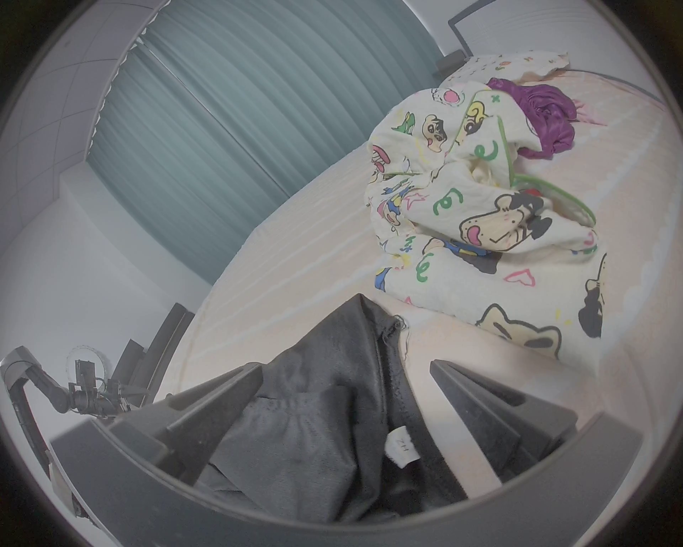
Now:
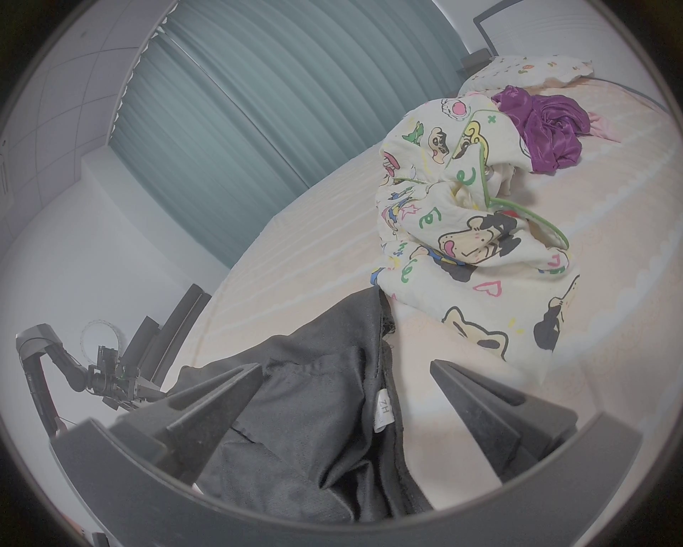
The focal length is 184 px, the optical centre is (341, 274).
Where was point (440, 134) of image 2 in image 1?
[435, 120]
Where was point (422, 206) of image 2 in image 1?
[429, 193]
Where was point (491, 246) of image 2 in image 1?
[520, 229]
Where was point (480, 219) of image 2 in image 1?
[509, 198]
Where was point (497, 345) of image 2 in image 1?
[550, 343]
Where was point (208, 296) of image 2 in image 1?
[192, 315]
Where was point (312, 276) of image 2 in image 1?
[301, 285]
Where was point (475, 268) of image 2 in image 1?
[500, 257]
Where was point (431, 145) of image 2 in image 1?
[425, 133]
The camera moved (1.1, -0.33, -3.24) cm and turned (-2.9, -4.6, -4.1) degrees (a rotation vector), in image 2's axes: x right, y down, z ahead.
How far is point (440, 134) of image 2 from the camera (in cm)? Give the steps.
Same point in image 1: (435, 120)
Lens distortion: too large to triangulate
Depth by eye ≈ 16.3 cm
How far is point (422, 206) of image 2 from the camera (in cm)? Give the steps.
Same point in image 1: (429, 193)
Lens distortion: too large to triangulate
Depth by eye ≈ 14.1 cm
